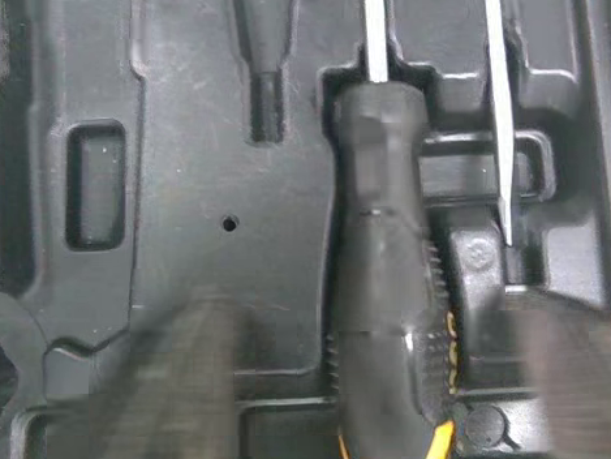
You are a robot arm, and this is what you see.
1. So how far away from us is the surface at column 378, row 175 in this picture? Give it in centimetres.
It's about 10.1 centimetres away.
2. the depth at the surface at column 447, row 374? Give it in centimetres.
Its depth is about 9.4 centimetres.
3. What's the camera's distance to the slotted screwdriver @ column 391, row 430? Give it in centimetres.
Approximately 9.1 centimetres.
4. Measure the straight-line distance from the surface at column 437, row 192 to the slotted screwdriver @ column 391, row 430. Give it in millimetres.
That's roughly 55 millimetres.
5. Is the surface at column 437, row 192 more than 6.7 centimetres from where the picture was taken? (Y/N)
Y
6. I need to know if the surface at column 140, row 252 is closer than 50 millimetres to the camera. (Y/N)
N
